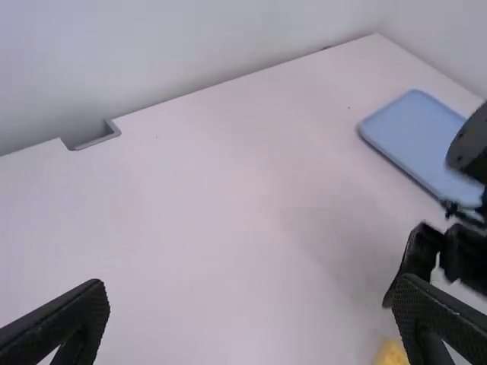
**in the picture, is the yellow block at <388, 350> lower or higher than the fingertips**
Lower

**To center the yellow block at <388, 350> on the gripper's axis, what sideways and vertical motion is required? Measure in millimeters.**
Right 134 mm, down 197 mm

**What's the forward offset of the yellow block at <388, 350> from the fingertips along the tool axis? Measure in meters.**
About 0.116 m

